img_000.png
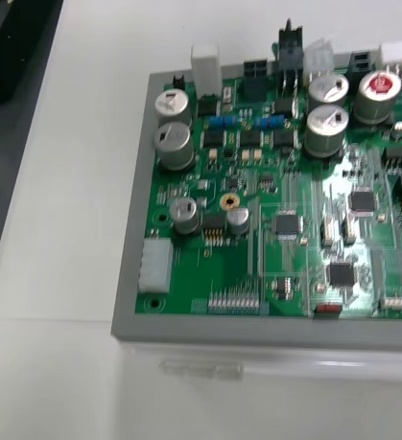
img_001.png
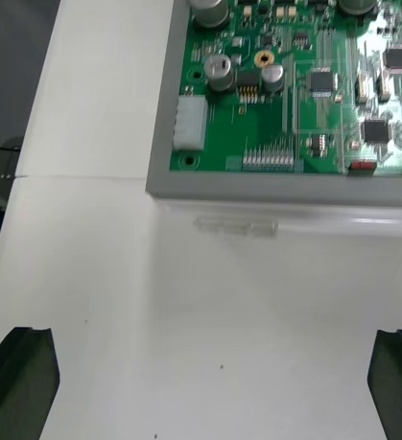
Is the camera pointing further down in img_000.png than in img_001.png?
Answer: No.
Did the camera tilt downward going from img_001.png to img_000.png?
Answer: No.
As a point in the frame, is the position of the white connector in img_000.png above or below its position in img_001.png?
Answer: Below.
